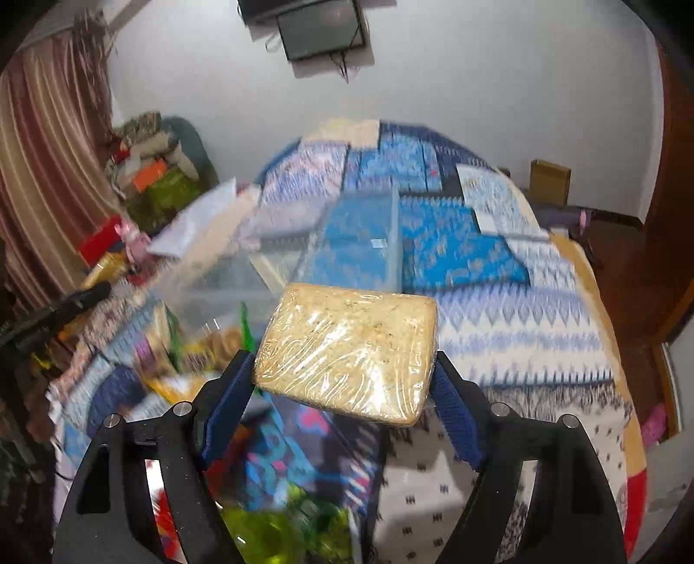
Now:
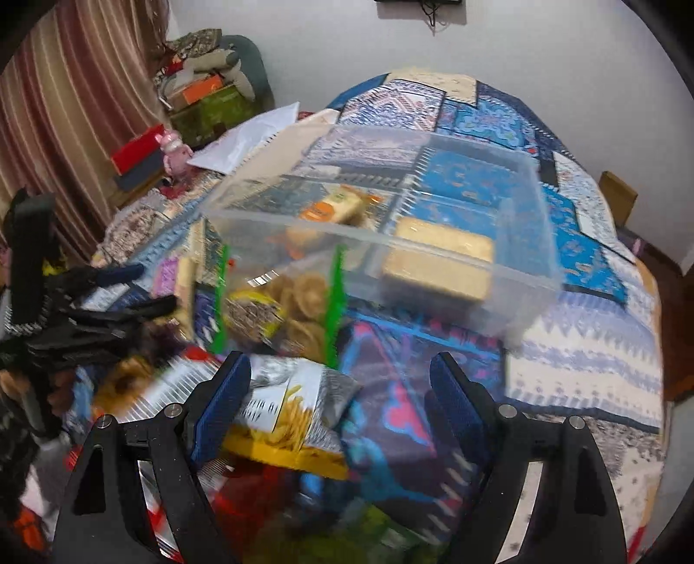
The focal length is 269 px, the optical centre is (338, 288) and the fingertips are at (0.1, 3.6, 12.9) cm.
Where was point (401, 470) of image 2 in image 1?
[316, 458]
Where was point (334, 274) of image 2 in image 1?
[244, 324]
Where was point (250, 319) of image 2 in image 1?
[196, 367]
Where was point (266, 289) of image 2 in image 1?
[203, 343]
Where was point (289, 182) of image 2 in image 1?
[223, 260]
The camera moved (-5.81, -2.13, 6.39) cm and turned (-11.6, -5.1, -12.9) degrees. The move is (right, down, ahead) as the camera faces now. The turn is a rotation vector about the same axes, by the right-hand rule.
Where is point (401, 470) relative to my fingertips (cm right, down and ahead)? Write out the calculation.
Match in image 1: (316, 458)
Lens distortion: too large to triangulate
Depth ≈ 12.1 cm
Right of the camera ≈ 3.5 cm
Down from the camera ≈ 10.1 cm
Offset = (right, down, depth) − fingertips = (3.5, 10.1, 12.1) − (0.1, 3.6, 12.9) = (3.4, 6.5, -0.8) cm
Between the fingers? no
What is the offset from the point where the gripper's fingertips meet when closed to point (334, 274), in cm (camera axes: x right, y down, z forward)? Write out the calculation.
Match in image 1: (244, 324)
Lens distortion: too large to triangulate
Depth ≈ 15.6 cm
Right of the camera = (x − centre x) × depth / focal length = (334 − 338) × 15.6 / 269 = -0.2 cm
Down from the camera = (y − centre y) × depth / focal length = (274 − 288) × 15.6 / 269 = -0.8 cm
Offset = (right, down, depth) − fingertips = (-0.2, -0.8, 15.6) − (0.1, 3.6, 12.9) = (-0.3, -4.4, 2.7) cm
Between the fingers? no
